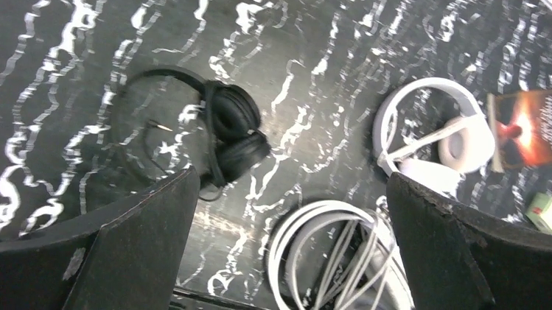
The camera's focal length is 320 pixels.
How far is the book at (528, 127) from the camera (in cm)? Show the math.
Physical size ≈ 14.4 cm
Edge pixels: (526, 91), (532, 165)
Apparent size = sqrt((532 - 526)^2 + (165 - 91)^2) = 74 px
Distance = focal length * physical size / apparent size = 320 * 14.4 / 74 = 62.3 cm
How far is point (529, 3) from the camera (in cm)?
61.4
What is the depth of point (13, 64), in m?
0.334
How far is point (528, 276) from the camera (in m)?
0.058
